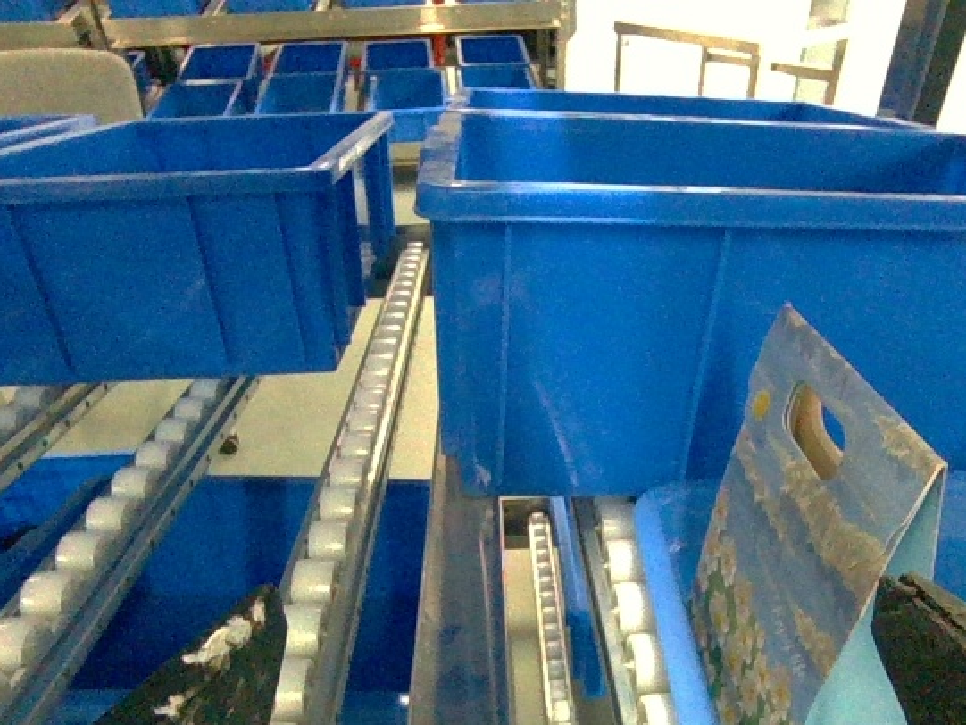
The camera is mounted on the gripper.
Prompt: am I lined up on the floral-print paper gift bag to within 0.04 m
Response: No

